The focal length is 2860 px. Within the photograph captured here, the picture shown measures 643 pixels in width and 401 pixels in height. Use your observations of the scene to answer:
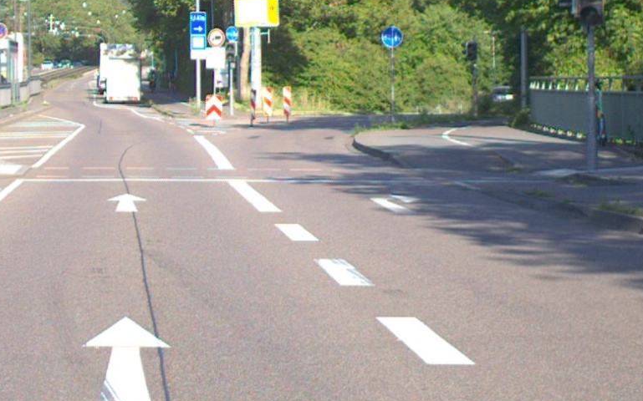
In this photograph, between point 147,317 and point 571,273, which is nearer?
point 147,317

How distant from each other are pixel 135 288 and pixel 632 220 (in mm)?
10481

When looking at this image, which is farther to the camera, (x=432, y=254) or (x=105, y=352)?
(x=432, y=254)

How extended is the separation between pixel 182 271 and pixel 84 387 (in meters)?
8.03

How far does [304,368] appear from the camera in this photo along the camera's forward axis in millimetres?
14917

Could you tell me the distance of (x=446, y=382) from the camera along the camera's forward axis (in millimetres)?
14291

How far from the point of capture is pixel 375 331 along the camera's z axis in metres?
16.9

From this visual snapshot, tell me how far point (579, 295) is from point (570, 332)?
9.12ft

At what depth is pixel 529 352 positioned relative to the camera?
15.9m

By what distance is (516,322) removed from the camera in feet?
58.0

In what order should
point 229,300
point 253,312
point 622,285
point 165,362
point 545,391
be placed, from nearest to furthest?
point 545,391 → point 165,362 → point 253,312 → point 229,300 → point 622,285

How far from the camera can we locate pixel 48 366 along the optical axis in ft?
48.6

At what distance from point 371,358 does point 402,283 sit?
5365 millimetres

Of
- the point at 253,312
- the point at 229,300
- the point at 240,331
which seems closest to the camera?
the point at 240,331

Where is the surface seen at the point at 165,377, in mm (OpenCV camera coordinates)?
(-787, 889, 14475)

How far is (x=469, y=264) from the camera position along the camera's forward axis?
23.0m

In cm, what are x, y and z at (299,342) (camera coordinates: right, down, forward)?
(-12, 80, 1626)

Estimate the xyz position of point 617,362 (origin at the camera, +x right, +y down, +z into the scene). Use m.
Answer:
(1.57, 0.85, 15.29)

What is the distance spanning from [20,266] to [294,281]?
238cm

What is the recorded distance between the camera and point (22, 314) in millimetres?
17845

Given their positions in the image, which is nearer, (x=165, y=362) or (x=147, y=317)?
(x=165, y=362)

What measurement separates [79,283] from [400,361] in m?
5.42

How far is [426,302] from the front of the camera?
62.4ft
